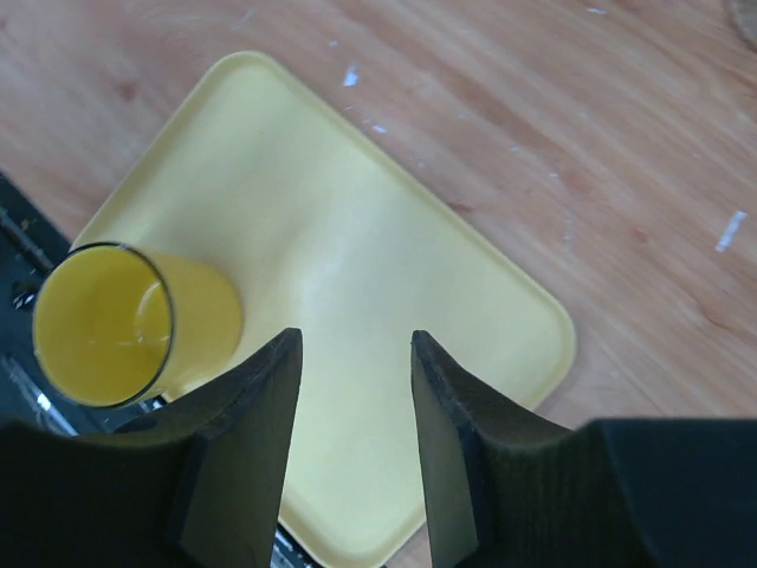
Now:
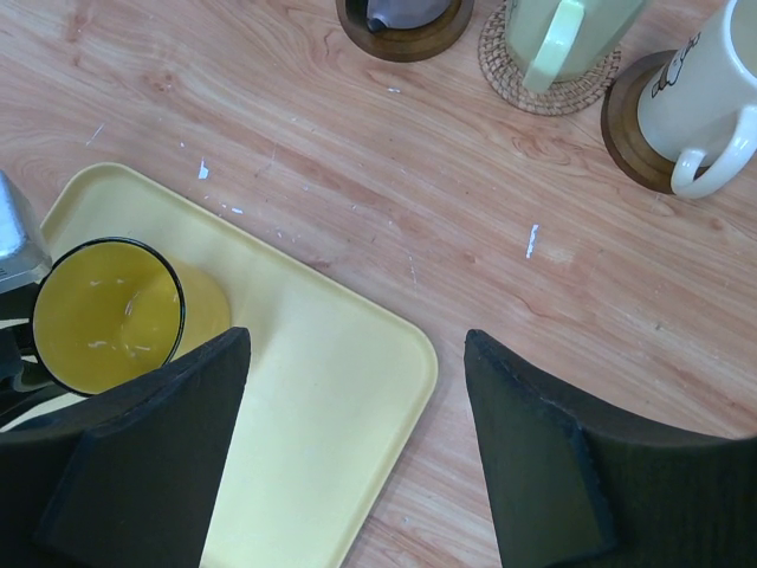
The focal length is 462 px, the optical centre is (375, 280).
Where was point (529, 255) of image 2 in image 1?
[721, 247]
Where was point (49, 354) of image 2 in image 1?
moved
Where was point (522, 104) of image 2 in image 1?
out of view
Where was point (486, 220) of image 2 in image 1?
[675, 194]
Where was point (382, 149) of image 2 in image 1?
[564, 84]
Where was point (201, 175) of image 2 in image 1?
[347, 82]
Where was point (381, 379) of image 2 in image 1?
[502, 351]
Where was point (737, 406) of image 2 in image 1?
out of view
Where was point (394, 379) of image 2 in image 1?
[517, 354]
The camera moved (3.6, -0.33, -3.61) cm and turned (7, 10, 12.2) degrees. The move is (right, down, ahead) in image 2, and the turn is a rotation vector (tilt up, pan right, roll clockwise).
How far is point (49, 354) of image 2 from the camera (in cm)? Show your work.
Same point in image 1: it moved, so can't triangulate
Estimated depth ≈ 25.6 cm
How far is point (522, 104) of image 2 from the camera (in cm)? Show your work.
Same point in image 1: out of view, so can't triangulate
Estimated depth ≈ 34.8 cm
